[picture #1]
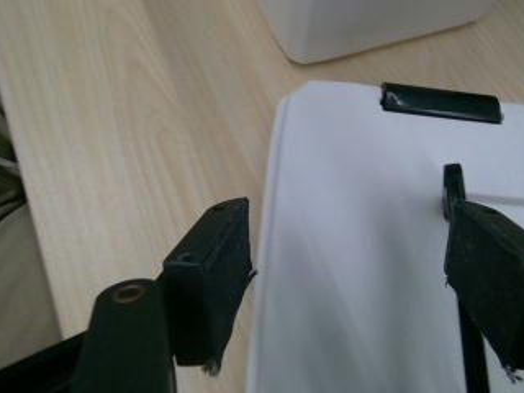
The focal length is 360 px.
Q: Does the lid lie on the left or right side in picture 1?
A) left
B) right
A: B)
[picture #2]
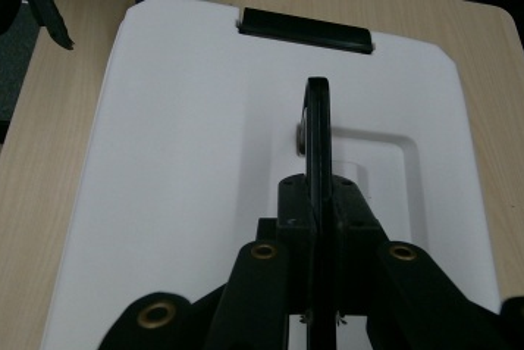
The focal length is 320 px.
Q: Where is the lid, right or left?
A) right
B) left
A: B)
